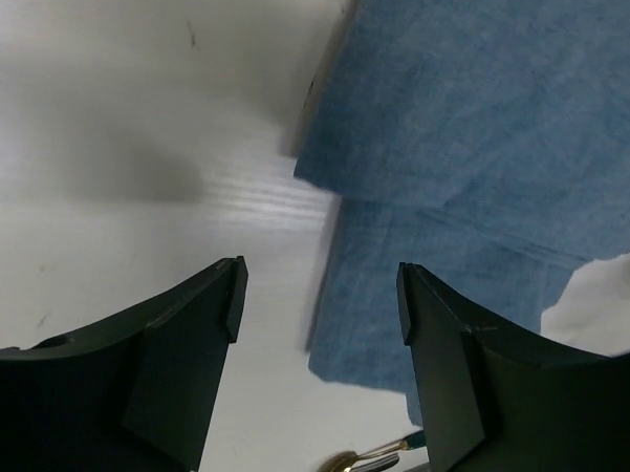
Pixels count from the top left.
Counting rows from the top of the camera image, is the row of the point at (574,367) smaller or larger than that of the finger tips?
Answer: Larger
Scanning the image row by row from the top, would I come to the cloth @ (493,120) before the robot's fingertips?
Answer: Yes
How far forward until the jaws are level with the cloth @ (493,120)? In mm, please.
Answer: 62
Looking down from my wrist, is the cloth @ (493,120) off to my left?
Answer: No
